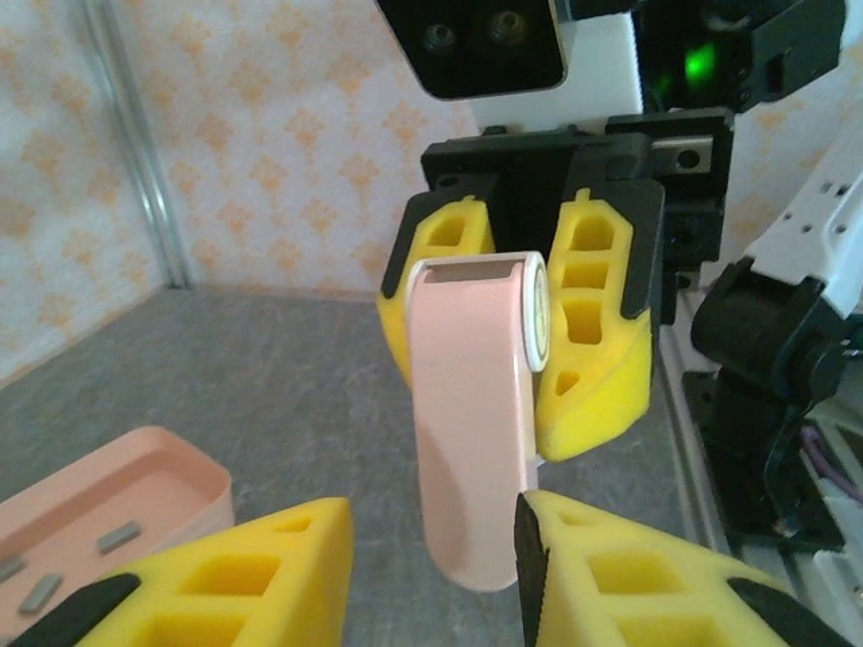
How should I move, left or right, to get my gripper in line with the shallow pink tray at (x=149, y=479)? Tell me briefly.

Left, judging by the image.

tcp to the shallow pink tray along the approach axis, how far
Tell me briefly.

27.0 cm more.

